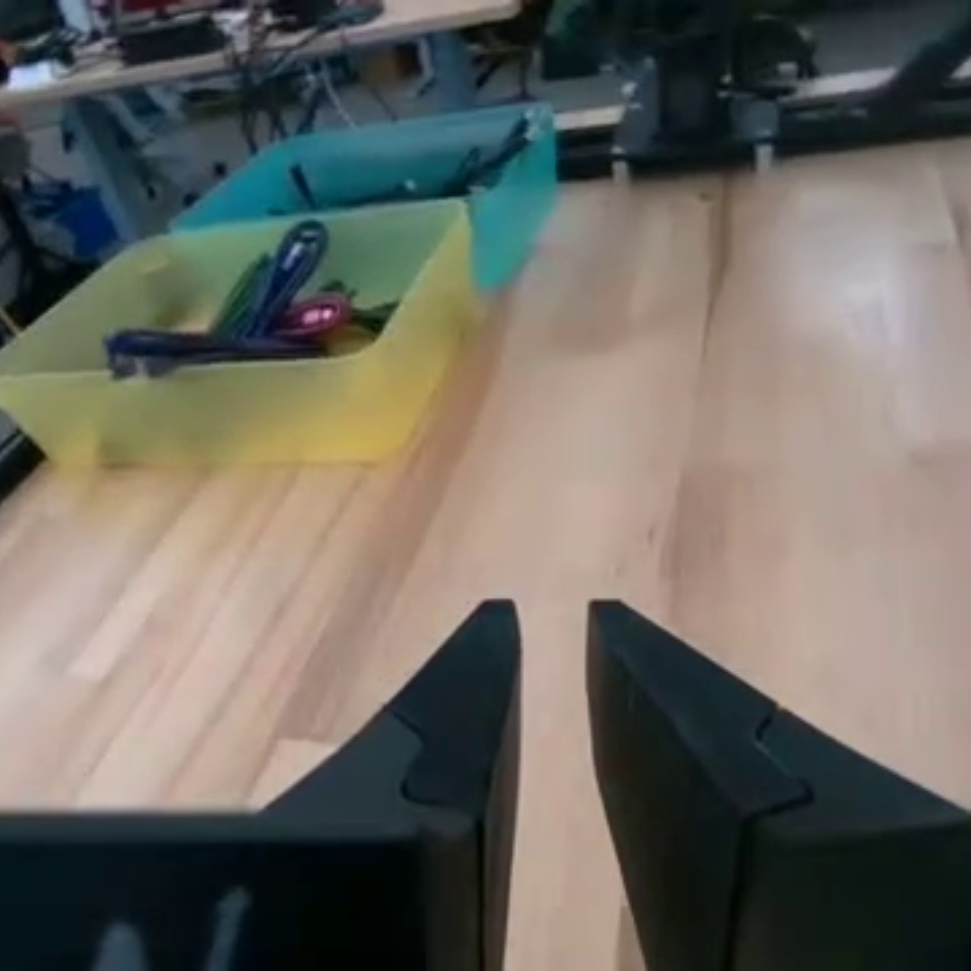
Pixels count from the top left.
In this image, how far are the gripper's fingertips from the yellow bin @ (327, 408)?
I'd put it at 340 mm.
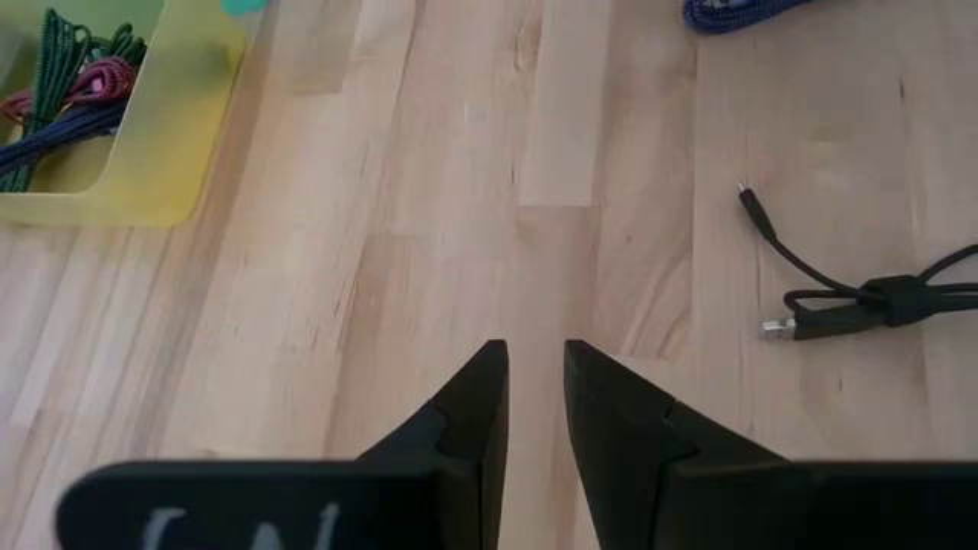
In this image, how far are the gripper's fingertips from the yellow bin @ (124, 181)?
I'd put it at 310 mm.
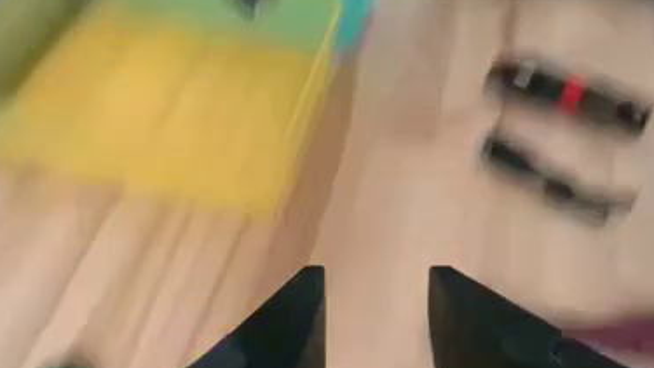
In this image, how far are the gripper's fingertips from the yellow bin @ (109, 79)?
I'd put it at 421 mm.
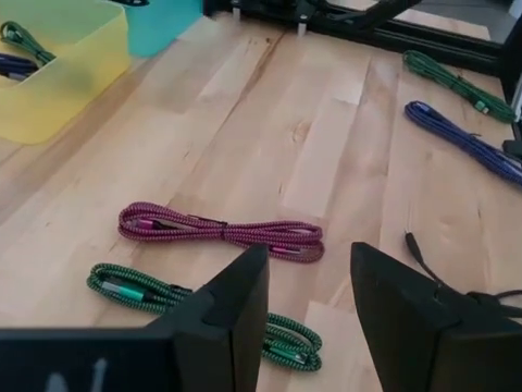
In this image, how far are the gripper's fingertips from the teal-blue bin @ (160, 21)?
I'd put it at 445 mm.
